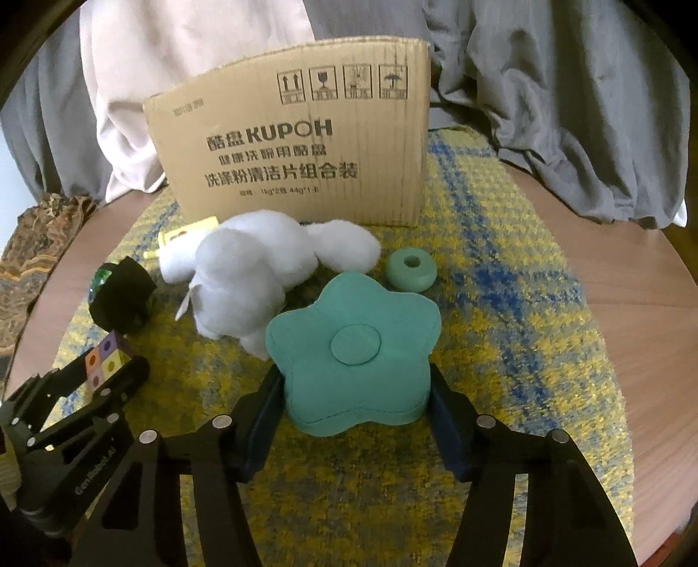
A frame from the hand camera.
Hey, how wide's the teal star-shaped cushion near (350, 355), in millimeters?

Looks like 68 millimeters.

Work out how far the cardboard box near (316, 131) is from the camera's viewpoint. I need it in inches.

Its depth is about 6.1 inches.

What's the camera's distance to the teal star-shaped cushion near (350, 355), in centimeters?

Roughly 10.4 centimeters from the viewpoint.

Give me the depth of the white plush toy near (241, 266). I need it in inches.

Roughly 4.9 inches from the viewpoint.

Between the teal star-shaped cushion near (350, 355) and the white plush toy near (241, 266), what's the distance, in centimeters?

Close to 6.9 centimeters.

